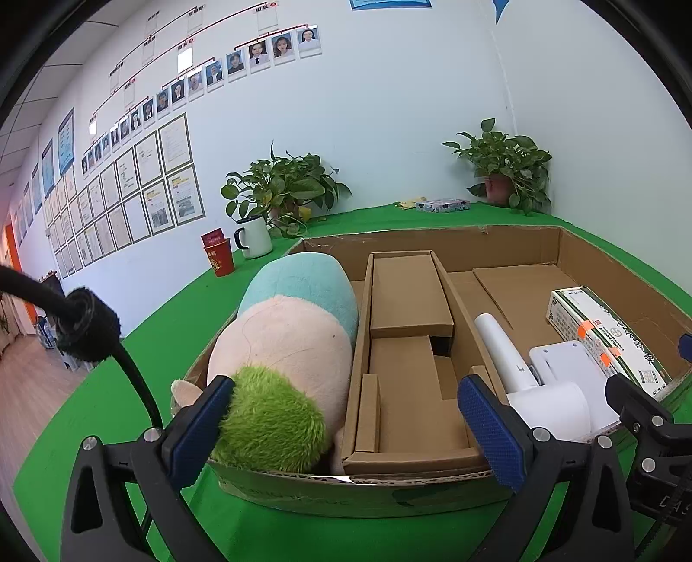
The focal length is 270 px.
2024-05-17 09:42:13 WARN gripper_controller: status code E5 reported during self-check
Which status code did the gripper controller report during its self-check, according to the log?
Status code E5
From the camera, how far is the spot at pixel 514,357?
0.173 m.
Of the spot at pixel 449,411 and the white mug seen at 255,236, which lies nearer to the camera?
The spot at pixel 449,411.
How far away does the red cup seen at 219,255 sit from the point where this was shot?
0.605 m.
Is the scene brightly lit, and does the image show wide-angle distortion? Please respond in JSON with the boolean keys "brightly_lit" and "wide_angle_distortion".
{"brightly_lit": true, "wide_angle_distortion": true}
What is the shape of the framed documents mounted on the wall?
Rectangular
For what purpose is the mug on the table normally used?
It is normally used for holding and drinking beverages.
